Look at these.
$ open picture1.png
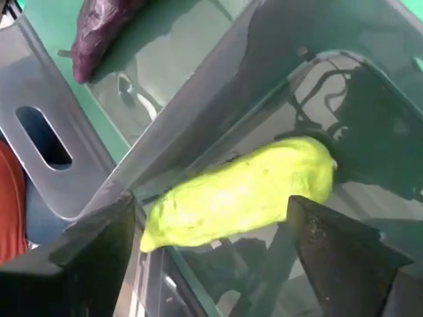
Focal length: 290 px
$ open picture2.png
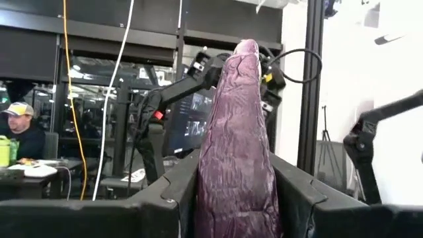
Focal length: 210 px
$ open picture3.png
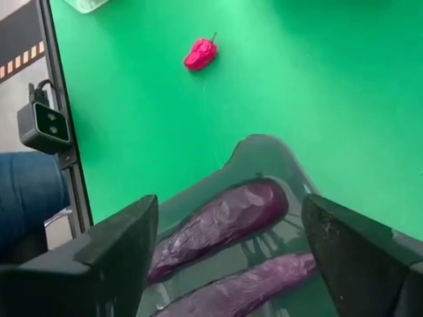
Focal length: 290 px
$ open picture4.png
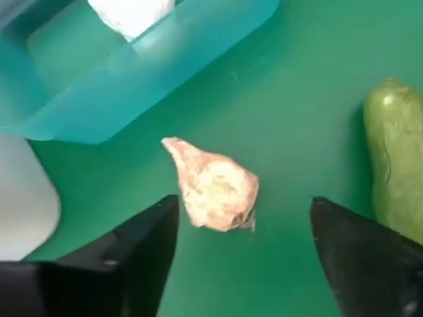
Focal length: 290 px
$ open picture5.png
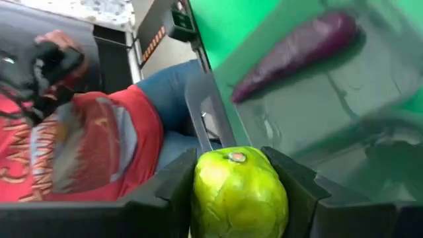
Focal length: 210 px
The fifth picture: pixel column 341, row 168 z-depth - 22 centimetres
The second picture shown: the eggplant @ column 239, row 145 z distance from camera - 8 centimetres
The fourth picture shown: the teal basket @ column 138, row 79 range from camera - 15 centimetres
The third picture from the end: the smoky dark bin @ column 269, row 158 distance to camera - 21 centimetres
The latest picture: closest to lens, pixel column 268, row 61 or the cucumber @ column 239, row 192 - The cucumber @ column 239, row 192
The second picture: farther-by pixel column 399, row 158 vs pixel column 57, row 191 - 62 centimetres
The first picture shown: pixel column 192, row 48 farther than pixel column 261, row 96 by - 3 centimetres
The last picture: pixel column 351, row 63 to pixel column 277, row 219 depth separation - 15 centimetres
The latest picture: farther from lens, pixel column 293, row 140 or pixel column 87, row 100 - Pixel column 87, row 100
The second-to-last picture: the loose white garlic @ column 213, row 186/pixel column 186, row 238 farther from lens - Pixel column 186, row 238
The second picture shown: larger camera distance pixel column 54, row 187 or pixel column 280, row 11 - Pixel column 280, row 11
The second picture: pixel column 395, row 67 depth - 259 centimetres
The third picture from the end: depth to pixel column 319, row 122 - 27 centimetres
